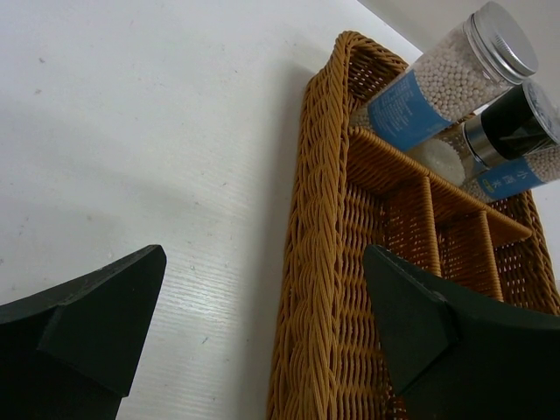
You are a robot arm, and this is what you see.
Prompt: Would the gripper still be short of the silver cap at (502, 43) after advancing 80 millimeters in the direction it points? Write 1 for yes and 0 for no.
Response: 1

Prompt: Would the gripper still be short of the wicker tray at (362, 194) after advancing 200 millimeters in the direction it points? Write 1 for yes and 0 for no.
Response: 0

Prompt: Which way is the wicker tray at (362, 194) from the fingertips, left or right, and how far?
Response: 88 millimeters right.

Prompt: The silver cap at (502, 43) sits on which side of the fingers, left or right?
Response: Right.

